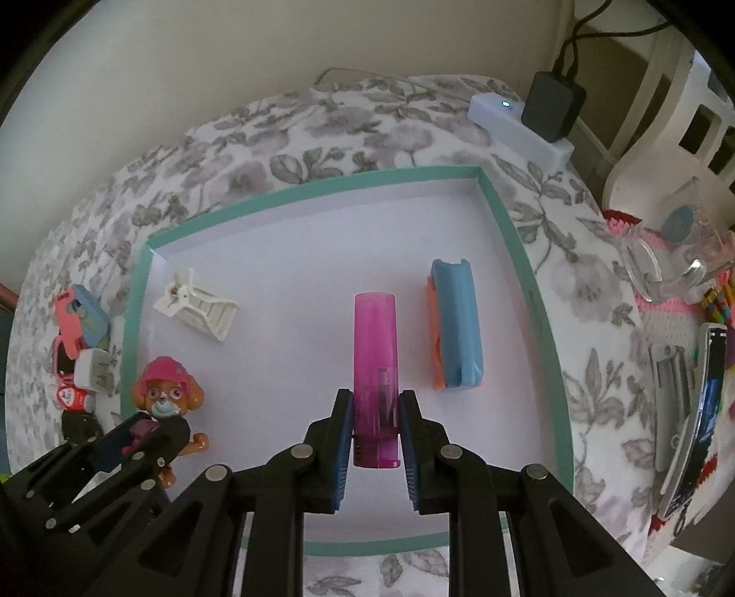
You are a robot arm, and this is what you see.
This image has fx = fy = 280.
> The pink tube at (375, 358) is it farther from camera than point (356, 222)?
No
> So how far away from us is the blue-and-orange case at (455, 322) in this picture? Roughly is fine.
0.13 m
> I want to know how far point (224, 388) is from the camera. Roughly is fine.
0.17 m
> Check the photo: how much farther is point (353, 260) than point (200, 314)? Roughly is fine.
0.04 m
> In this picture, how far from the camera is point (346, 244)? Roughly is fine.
0.19 m
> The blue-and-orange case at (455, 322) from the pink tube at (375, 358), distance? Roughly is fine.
0.04 m
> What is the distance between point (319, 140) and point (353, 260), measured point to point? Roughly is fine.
0.16 m
